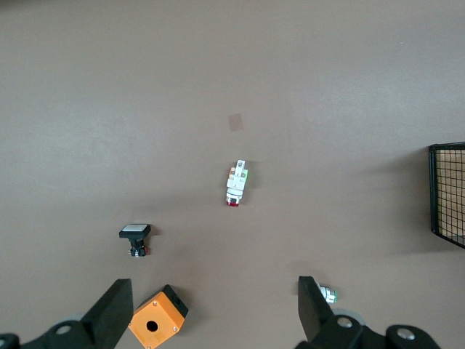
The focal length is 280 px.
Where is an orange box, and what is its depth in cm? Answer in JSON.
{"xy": [154, 320], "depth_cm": 50.6}
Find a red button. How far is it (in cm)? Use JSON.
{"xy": [236, 185], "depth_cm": 49.6}
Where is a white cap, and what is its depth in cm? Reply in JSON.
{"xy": [136, 235], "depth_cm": 52.5}
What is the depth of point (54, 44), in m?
0.535
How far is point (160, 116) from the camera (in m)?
0.529
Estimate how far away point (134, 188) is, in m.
0.551
